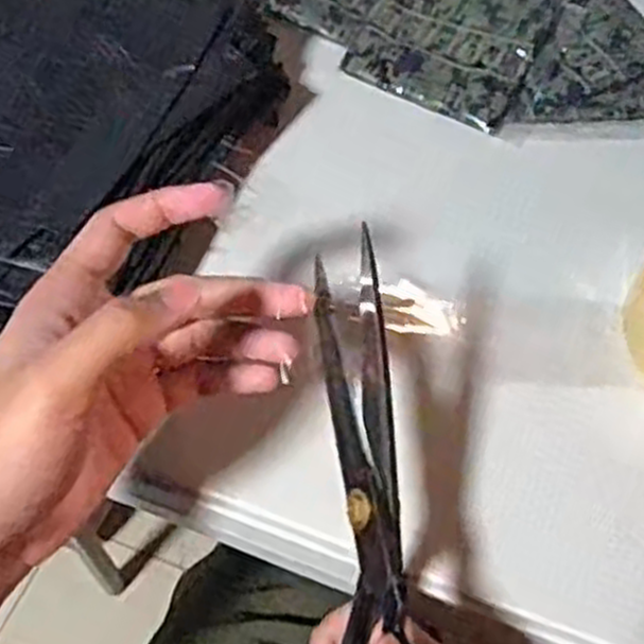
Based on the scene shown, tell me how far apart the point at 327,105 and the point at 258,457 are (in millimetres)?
246

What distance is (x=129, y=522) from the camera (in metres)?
1.145

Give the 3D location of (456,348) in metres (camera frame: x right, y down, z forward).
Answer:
(0.076, 0.015, 0.473)

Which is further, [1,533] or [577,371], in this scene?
[577,371]

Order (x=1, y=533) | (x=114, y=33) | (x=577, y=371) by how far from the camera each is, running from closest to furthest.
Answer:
(x=1, y=533) < (x=577, y=371) < (x=114, y=33)

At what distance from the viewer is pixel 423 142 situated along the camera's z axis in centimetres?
54.5

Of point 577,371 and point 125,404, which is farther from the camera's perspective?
point 577,371

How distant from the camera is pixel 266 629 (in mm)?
523

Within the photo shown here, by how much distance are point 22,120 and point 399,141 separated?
0.229 metres

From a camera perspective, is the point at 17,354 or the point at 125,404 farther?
the point at 125,404

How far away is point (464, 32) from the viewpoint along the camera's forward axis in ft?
1.902

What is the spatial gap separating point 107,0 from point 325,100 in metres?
0.151

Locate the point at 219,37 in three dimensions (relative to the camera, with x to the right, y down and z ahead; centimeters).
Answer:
(-6.3, -17.4, 50.4)

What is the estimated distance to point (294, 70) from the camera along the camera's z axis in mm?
583

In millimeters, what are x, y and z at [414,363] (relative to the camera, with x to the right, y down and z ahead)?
(52, 22, 470)

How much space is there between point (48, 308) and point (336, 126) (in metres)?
0.270

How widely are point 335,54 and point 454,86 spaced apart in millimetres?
91

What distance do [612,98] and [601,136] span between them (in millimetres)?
31

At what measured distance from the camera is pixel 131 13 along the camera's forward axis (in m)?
0.519

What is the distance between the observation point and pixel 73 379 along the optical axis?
299 mm

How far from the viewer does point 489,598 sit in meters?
0.409

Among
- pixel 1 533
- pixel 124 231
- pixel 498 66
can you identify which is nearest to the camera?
pixel 1 533

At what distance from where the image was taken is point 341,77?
571 millimetres
